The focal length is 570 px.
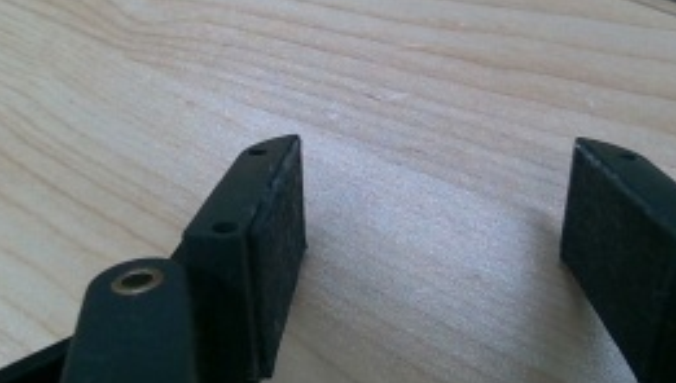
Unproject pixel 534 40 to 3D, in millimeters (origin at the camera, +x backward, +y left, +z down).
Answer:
(-128, -47, -36)

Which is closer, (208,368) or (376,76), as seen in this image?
(208,368)

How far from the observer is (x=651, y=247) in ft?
0.22

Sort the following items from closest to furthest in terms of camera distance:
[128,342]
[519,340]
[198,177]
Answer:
[128,342] < [519,340] < [198,177]

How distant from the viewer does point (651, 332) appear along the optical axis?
66 millimetres

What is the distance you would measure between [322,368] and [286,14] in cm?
8.4

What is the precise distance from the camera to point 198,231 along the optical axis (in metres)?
0.07

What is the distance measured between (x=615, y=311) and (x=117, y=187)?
95mm

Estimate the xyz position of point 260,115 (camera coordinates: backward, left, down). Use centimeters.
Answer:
(-12.4, 1.7, -1.7)

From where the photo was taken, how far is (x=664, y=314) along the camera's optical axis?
6.5cm

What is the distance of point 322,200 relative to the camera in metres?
0.11

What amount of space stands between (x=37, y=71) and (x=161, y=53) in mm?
28

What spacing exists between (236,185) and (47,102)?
0.07 metres

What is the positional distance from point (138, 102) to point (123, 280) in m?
0.07

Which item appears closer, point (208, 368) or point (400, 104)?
point (208, 368)

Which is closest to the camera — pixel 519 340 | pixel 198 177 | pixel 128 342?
pixel 128 342

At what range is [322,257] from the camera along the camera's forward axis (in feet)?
0.35

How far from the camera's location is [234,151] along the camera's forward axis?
0.394 ft

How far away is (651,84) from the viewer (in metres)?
0.12

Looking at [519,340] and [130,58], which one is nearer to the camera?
[519,340]

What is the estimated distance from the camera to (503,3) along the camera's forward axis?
0.438 ft

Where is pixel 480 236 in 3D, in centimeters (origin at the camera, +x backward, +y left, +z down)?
(-10.7, -2.8, 0.9)

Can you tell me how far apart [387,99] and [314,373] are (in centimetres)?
5.9
